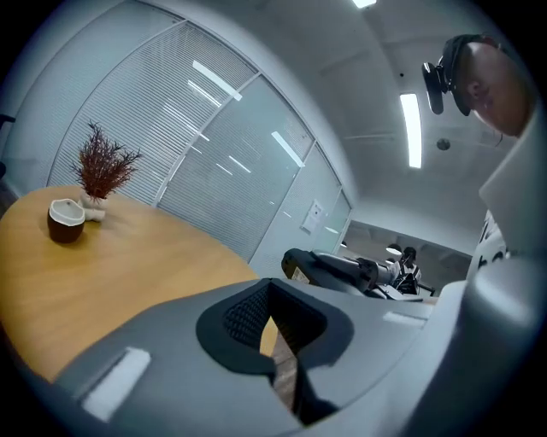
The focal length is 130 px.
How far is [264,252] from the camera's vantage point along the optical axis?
4.853 ft

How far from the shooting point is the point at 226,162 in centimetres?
100.0

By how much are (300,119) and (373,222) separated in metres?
2.61

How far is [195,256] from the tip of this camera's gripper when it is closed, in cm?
49.4

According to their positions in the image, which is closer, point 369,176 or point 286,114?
point 286,114

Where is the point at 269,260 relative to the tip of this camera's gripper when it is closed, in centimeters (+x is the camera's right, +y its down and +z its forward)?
(-5.3, 48.8, 145.8)

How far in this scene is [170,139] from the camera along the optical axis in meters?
0.70

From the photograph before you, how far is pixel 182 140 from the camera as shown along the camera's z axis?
754 mm

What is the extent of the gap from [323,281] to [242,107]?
1376mm

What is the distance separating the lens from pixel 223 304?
65 millimetres

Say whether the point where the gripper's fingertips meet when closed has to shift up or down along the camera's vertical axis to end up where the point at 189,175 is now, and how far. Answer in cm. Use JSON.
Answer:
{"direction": "up", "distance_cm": 37.7}

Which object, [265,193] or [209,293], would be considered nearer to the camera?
[209,293]

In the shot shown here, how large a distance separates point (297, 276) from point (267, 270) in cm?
152.6

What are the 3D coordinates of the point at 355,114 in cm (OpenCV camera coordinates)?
(139.8, -174.9, 160.3)

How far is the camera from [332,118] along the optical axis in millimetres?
1732

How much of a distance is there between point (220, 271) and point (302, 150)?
1569 millimetres

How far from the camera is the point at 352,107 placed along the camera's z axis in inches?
60.30

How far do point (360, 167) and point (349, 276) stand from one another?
328.7cm

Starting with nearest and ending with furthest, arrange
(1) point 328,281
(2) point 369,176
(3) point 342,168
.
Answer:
(1) point 328,281
(3) point 342,168
(2) point 369,176

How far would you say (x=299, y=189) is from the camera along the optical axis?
1.59 metres

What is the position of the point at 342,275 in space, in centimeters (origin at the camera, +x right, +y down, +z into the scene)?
(10.9, 9.1, 17.9)

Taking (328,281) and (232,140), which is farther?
(232,140)

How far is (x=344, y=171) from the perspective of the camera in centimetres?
218.5

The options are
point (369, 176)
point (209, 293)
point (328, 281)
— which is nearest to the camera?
point (209, 293)

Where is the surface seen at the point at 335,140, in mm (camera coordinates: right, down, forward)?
(1053, -1316, 1864)

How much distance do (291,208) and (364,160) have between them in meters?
2.24

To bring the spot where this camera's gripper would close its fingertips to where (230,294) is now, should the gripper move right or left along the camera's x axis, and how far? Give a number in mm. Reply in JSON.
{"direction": "left", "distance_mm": 37}
